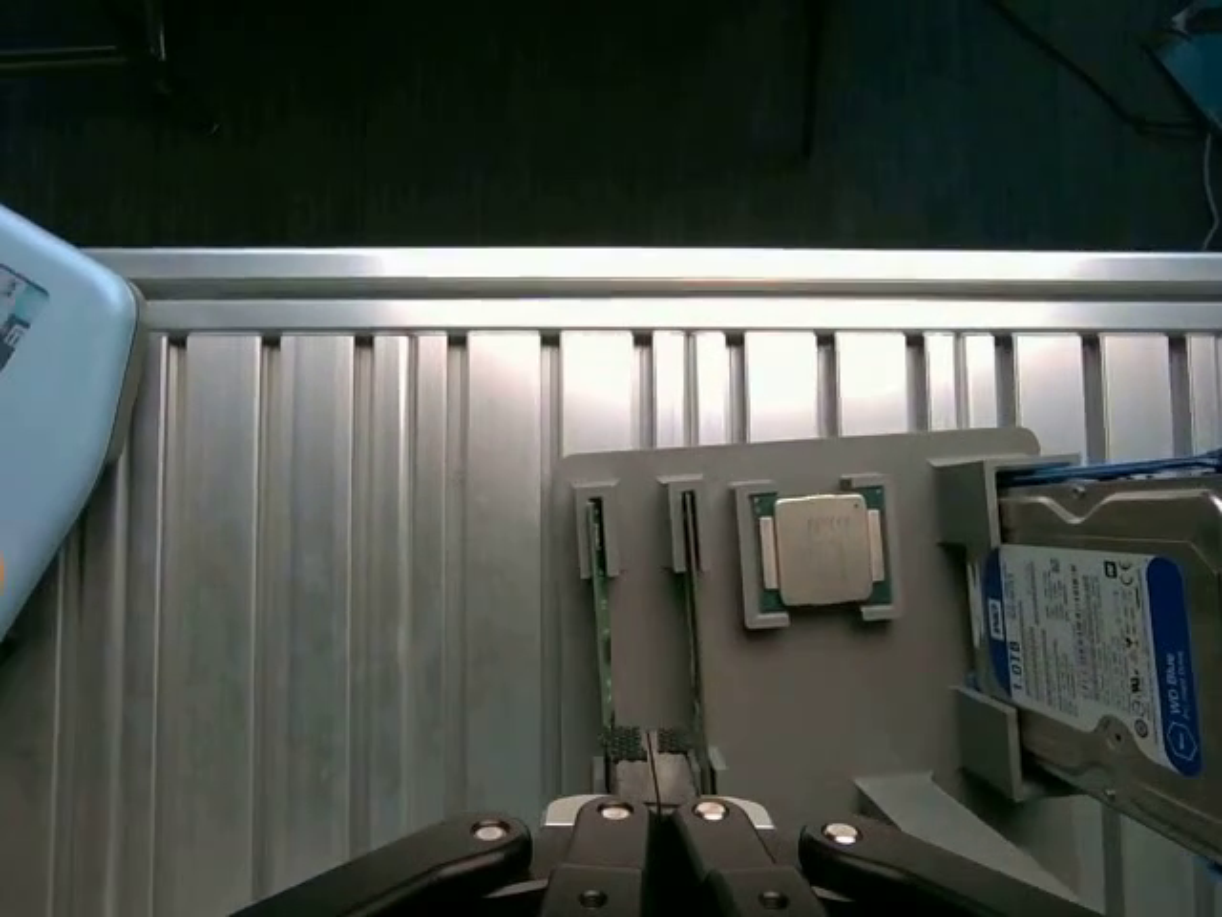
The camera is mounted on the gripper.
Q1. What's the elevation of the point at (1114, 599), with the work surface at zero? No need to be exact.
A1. Measured up from the work surface, the point at (1114, 599) is at 10 cm.

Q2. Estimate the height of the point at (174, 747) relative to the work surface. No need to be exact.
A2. Measured up from the work surface, the point at (174, 747) is at 0 cm.

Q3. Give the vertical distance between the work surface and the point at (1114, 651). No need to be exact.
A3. Relative to the work surface, the height of the point at (1114, 651) is 9 cm.

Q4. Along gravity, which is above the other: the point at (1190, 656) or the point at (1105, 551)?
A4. Of the point at (1190, 656) and the point at (1105, 551), the point at (1190, 656) is higher.

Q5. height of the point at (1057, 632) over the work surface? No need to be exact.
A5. Measured up from the work surface, the point at (1057, 632) is at 7 cm.

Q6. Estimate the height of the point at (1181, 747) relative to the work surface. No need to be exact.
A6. The point at (1181, 747) is 11 cm above the work surface.

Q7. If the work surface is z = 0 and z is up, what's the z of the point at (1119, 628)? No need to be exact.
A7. Relative to the work surface, the height of the point at (1119, 628) is 10 cm.

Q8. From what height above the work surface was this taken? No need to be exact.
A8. The camera is 32 cm above the work surface.

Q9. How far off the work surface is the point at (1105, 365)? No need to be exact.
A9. Relative to the work surface, the height of the point at (1105, 365) is 0 cm.

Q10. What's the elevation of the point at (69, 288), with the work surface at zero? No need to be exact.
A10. The point at (69, 288) is 4 cm above the work surface.

